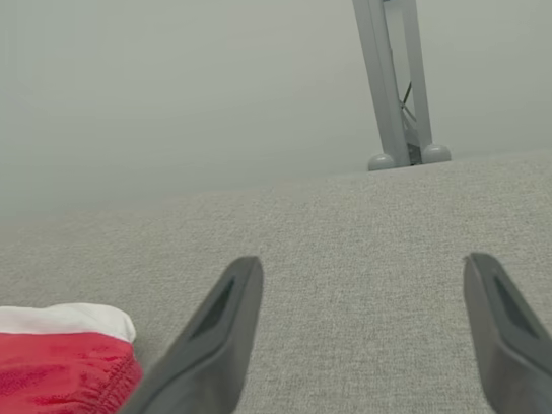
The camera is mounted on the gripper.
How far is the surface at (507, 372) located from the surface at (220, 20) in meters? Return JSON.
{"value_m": 0.638}
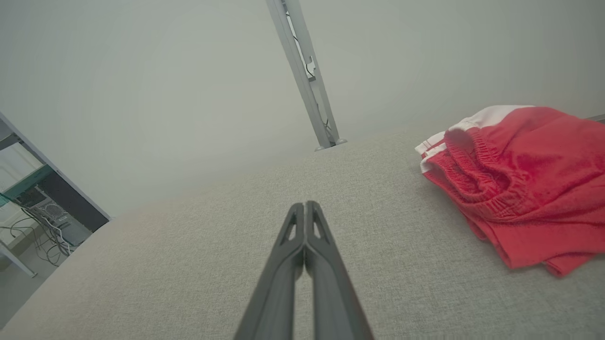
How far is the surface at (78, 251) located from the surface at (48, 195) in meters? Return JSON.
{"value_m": 1.072}
